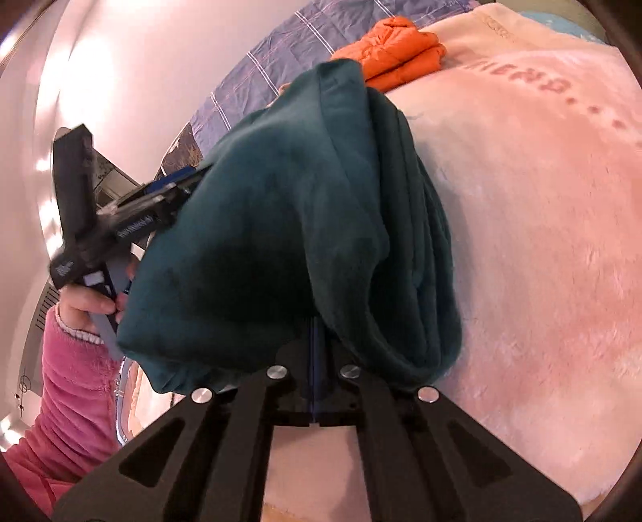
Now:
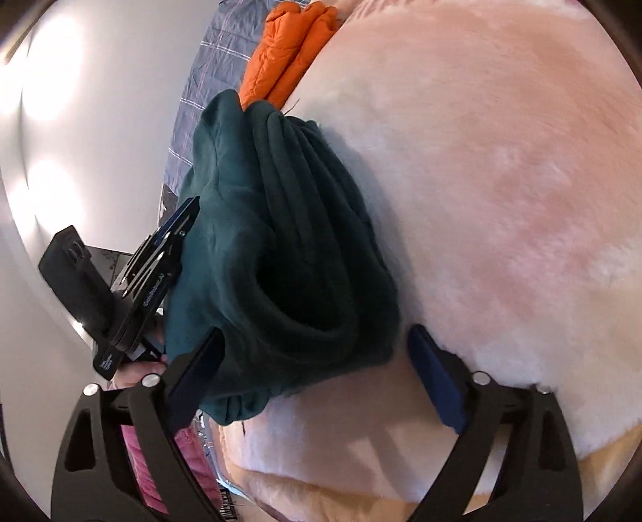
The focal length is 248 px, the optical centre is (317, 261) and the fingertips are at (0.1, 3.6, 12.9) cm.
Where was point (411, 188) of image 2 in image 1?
[498, 245]
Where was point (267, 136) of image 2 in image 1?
[399, 129]
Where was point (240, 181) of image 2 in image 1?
[366, 154]
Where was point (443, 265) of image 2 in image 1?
[507, 324]
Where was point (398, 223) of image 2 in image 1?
[475, 269]
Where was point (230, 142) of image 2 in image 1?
[355, 106]
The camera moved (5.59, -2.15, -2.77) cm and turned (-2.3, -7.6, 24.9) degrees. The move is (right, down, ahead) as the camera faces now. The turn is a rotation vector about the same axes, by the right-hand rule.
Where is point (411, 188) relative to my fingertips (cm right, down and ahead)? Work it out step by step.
In image 1: (498, 245)
Lens distortion: too large to triangulate
Estimated depth ≈ 13.2 cm
Right of the camera ≈ 5.4 cm
Down from the camera ≈ -4.2 cm
From the fingertips = (right, down, depth) - fingertips = (5.4, -4.2, 13.2) - (0.1, 3.6, 12.9) = (5.3, -7.8, 0.3) cm
Between the fingers? no
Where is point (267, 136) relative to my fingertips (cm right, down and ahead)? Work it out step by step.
In image 1: (399, 129)
Lens distortion: too large to triangulate
Estimated depth ≈ 14.2 cm
Right of the camera ≈ -3.2 cm
Down from the camera ≈ -8.0 cm
From the fingertips = (right, down, depth) - fingertips = (-3.2, -8.0, 14.2) - (0.1, 3.6, 12.9) = (-3.3, -11.6, 1.3) cm
Between the fingers? no
